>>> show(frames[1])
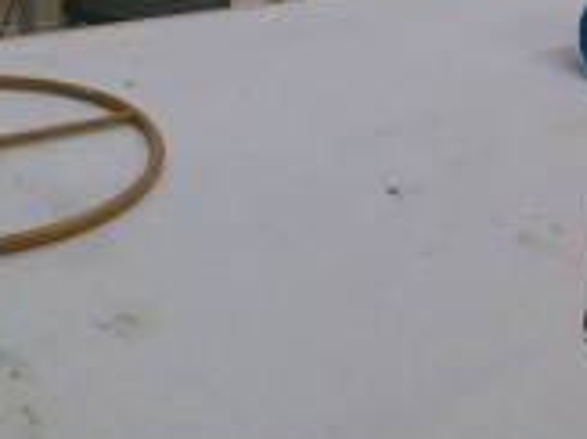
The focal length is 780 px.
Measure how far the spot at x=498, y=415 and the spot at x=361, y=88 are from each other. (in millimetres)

239

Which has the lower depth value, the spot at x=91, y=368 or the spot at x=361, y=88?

spot at x=91, y=368

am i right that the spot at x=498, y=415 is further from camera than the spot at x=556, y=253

no

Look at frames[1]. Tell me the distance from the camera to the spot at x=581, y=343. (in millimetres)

231

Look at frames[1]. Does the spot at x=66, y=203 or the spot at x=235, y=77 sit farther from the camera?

spot at x=235, y=77

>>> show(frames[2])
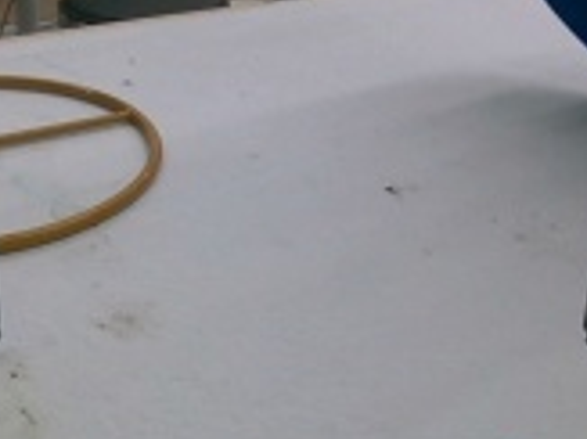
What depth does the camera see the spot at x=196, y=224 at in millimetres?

269

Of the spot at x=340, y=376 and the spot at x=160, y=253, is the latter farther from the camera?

yes

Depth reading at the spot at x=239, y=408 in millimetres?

194

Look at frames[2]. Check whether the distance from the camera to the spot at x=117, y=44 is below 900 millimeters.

yes

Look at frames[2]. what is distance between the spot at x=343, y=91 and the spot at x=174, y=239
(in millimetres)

169

